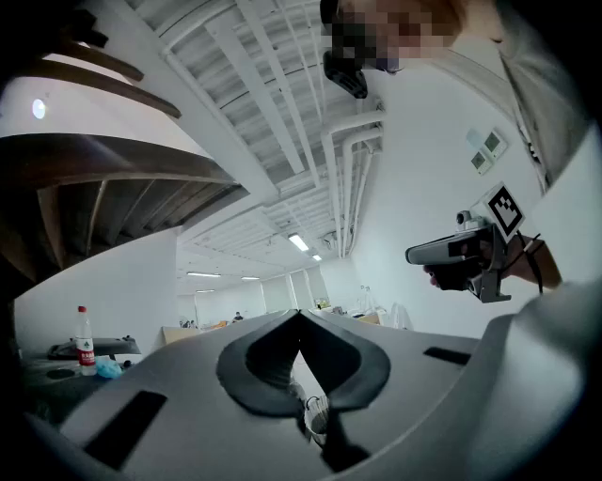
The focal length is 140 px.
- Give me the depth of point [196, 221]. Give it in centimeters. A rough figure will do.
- 167 centimeters
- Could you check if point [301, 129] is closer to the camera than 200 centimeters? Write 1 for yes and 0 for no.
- 1
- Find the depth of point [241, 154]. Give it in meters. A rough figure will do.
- 1.02 meters
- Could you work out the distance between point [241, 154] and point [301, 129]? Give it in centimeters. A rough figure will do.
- 56 centimeters
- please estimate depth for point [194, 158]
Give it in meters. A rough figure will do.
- 0.71 meters
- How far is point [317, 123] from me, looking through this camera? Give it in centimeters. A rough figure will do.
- 107 centimeters
